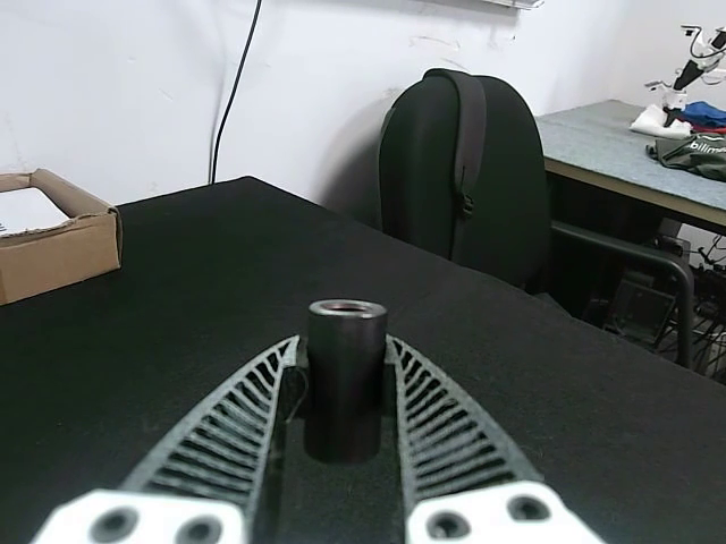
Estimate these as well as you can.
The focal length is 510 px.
the dark sleeve at column 343, row 397 depth estimate (inches) = 5
pixel column 475, row 273 distance from lens (inches) = 19
camera depth of the black chair at column 465, row 170 (inches) = 35
pixel column 346, row 195 distance from lens (inches) = 36
farthest of pixel column 571, row 126 and pixel column 598, row 439 = pixel column 571, row 126
